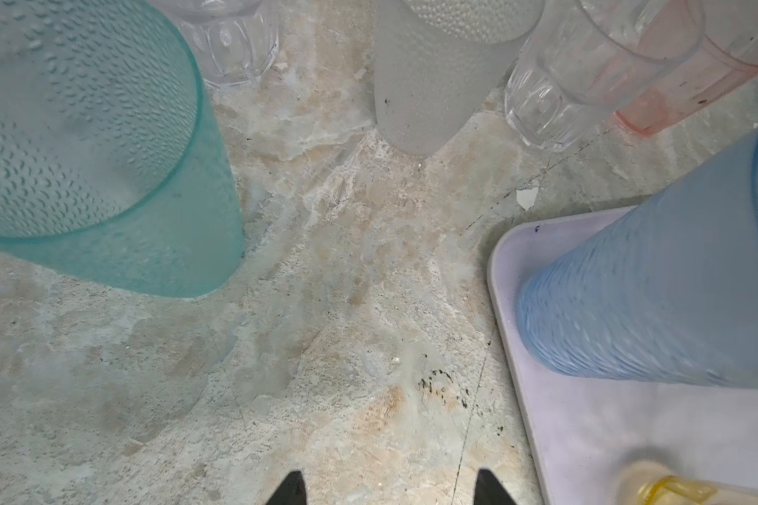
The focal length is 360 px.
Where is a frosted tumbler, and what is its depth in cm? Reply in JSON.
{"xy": [743, 283], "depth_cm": 9.8}
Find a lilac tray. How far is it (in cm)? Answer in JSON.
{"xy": [594, 434], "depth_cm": 22.1}
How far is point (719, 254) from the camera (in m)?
0.103
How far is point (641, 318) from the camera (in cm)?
13.4
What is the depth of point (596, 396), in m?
0.227
